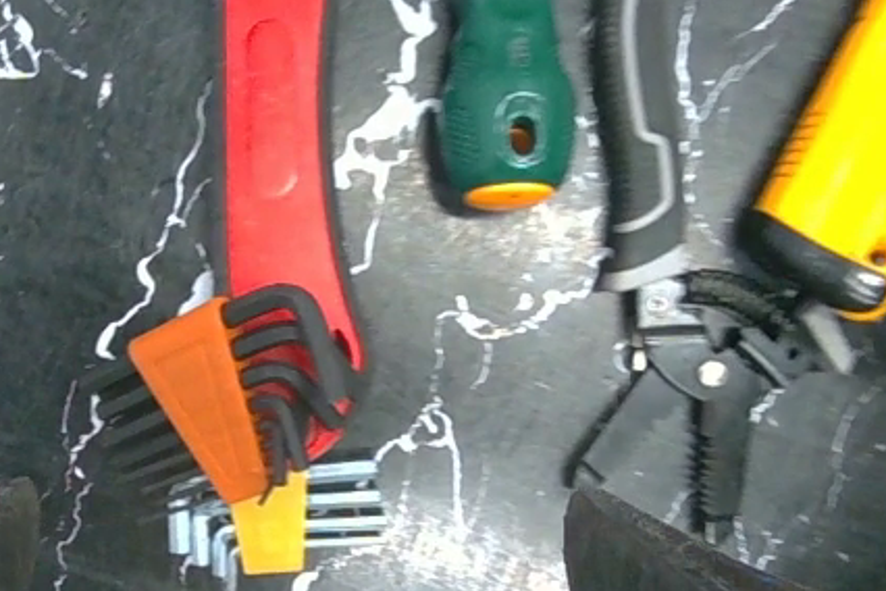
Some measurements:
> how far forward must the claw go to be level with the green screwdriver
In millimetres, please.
110 mm
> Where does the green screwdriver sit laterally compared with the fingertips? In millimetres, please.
right by 49 mm
